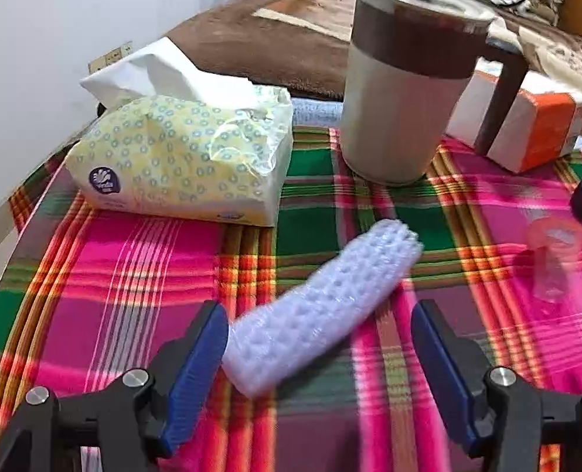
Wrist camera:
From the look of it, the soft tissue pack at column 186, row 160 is 18.7 cm from the camera.
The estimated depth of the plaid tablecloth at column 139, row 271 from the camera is 19.0 cm.
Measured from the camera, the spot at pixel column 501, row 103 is 20.7 cm away.
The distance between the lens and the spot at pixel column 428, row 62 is 17.2 cm.
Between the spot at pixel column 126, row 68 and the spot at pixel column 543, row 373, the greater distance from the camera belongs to the spot at pixel column 126, row 68.
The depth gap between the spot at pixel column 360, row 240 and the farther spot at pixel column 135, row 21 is 97.7 cm.
